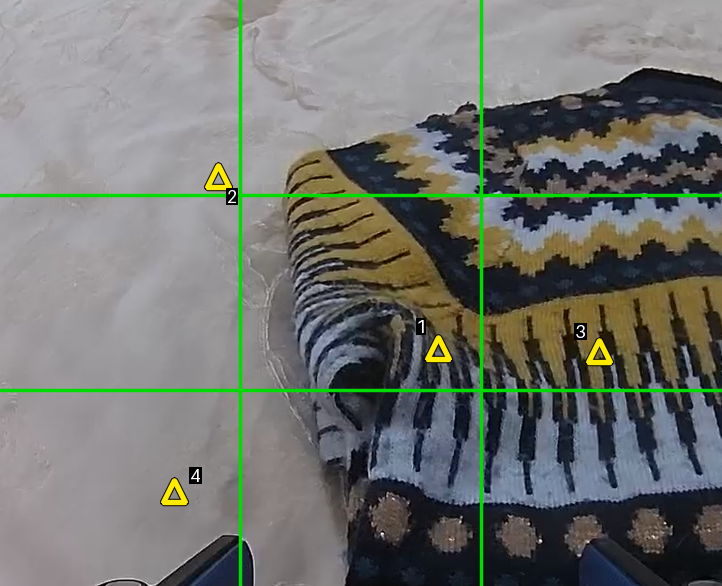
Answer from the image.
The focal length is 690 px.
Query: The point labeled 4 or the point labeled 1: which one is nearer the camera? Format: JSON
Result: {"answer": "point labeled 1"}
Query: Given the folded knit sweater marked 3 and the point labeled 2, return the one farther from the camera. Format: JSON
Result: {"answer": "point labeled 2"}
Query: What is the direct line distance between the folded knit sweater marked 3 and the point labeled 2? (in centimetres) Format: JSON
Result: {"answer_cm": 22.0}
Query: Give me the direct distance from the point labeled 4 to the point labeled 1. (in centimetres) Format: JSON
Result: {"answer_cm": 10.3}
